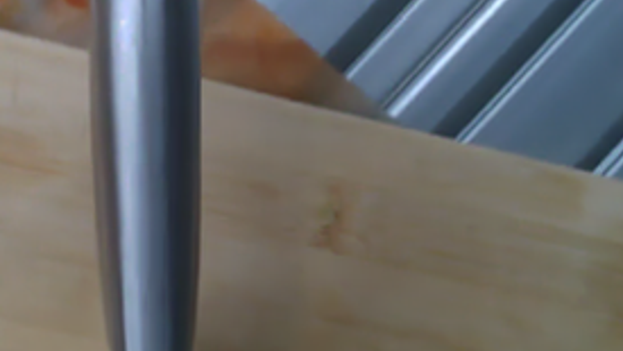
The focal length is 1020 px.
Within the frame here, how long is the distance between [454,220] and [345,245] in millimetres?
32

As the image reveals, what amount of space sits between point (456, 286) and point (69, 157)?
0.116 m

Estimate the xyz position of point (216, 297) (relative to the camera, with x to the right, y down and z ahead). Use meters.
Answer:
(-0.027, 0.034, 0.286)

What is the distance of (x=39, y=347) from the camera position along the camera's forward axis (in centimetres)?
27.6

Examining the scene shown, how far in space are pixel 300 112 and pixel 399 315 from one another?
0.065 metres

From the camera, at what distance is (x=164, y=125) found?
0.153 meters

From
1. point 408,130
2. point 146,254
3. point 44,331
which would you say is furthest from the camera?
point 408,130

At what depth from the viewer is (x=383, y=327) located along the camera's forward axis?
29.6 cm

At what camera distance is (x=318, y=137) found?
0.292m

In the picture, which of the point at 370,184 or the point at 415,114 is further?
the point at 415,114

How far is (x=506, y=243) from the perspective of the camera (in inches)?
11.96

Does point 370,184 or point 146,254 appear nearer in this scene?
point 146,254

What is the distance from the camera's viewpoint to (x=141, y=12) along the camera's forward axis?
0.490ft

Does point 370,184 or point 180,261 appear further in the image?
point 370,184

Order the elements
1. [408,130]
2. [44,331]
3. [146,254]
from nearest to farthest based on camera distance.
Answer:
[146,254]
[44,331]
[408,130]

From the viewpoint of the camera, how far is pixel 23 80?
27.4 cm

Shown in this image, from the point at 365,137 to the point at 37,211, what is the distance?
95mm

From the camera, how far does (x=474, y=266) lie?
30.2 centimetres

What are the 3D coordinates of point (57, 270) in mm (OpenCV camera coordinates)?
(-70, 26, 276)

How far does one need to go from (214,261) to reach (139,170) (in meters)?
0.134

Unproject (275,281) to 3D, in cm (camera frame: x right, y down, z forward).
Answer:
(-1.0, 3.0, 29.0)

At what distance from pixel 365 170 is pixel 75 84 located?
8.5 centimetres

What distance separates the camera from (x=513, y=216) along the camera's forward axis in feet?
0.998
